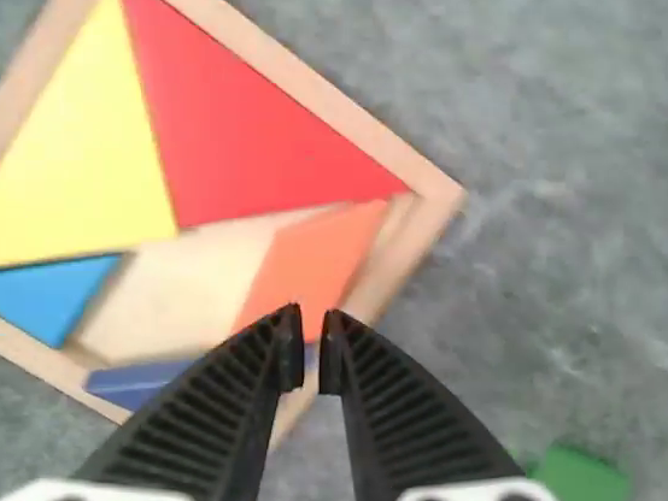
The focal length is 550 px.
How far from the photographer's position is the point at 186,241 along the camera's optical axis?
16.7 centimetres

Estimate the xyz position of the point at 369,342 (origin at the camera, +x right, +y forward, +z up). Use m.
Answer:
(0.007, 0.115, -0.019)

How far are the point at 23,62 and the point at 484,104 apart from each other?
132 millimetres

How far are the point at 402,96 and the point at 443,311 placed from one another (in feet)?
0.237

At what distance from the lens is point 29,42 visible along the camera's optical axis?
144 millimetres

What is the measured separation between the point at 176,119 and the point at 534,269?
12.4 centimetres

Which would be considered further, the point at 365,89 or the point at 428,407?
the point at 365,89

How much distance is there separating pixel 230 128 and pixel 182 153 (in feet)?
0.051

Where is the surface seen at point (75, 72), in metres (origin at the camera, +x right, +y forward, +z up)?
(-0.070, 0.147, 0.048)

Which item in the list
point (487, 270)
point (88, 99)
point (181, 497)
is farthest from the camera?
point (487, 270)

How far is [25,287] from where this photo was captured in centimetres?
16.0

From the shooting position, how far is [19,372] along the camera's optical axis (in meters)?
0.176

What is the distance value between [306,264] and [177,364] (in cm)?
5.1

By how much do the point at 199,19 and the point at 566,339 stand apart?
6.19 inches

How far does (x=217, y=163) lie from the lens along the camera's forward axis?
0.157 metres

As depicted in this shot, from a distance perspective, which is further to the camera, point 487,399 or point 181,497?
point 487,399

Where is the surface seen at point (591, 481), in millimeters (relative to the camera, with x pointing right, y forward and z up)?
(91, 198, -82)

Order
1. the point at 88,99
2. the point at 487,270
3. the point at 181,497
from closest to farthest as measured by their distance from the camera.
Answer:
the point at 181,497 < the point at 88,99 < the point at 487,270

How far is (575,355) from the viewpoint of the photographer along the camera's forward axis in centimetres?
19.6

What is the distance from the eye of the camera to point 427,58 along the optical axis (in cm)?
16.4

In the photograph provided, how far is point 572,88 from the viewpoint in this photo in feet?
0.562

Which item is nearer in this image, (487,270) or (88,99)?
(88,99)

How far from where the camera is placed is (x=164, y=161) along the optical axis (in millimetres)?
155
